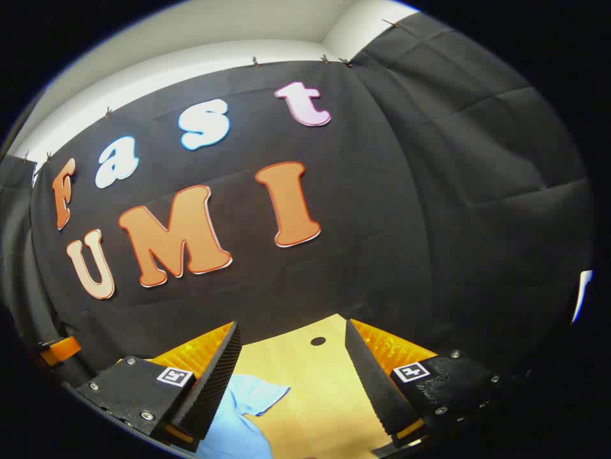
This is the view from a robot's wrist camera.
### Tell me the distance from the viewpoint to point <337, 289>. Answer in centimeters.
73.7 centimeters

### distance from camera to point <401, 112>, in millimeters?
649 millimeters

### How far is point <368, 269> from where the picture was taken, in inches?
29.3 inches

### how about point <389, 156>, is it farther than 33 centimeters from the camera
Yes

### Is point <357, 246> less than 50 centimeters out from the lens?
No

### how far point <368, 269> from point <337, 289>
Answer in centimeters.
14.7 centimeters

